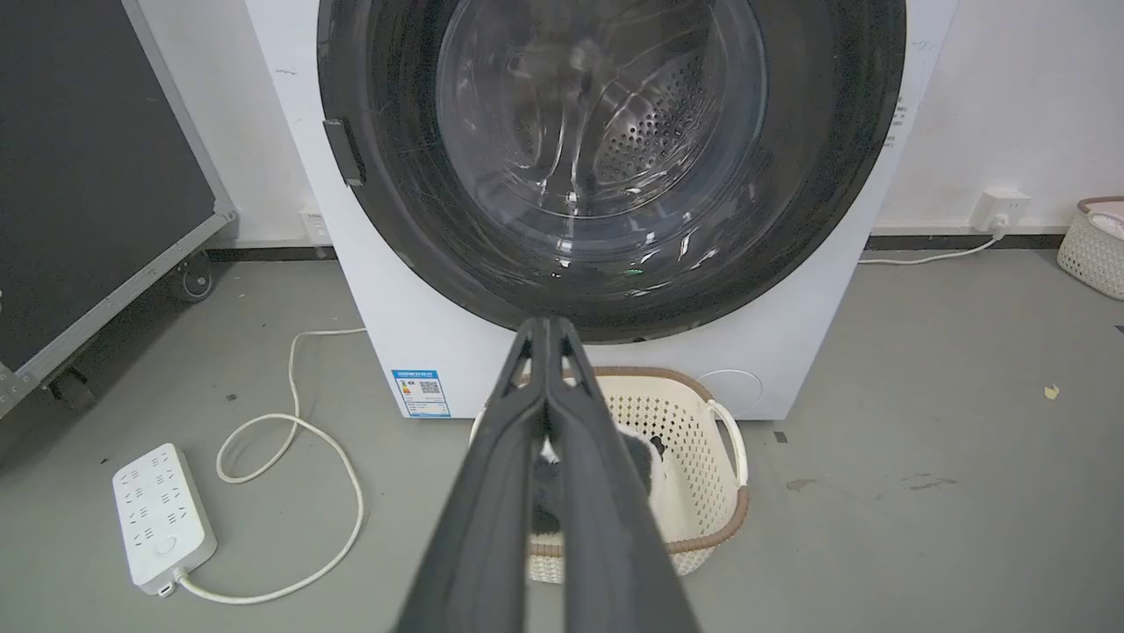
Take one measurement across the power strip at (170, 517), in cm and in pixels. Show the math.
True size: about 10.8 cm
Endpoints: (123, 536), (201, 506)
Size in pixels = sqrt((201 - 123)^2 + (536 - 506)^2) = 84 px
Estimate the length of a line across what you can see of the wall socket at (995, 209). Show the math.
True size: about 11.1 cm
Endpoints: (977, 201), (1020, 221)
Size in pixels = sqrt((1020 - 977)^2 + (221 - 201)^2) = 47 px
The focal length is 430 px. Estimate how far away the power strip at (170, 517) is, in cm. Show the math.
Depth = focal length * true size / size in pixels = 430 * 10.8 / 84 = 55.3 cm
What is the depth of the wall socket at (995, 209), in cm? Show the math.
Depth = focal length * true size / size in pixels = 430 * 11.1 / 47 = 101.6 cm
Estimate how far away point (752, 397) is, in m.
0.623
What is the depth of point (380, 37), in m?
0.350
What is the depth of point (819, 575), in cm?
51.0
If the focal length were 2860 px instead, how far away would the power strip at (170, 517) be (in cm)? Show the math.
Depth = focal length * true size / size in pixels = 2860 * 10.8 / 84 = 367.7 cm
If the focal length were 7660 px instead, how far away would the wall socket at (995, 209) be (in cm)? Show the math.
Depth = focal length * true size / size in pixels = 7660 * 11.1 / 47 = 1809.1 cm
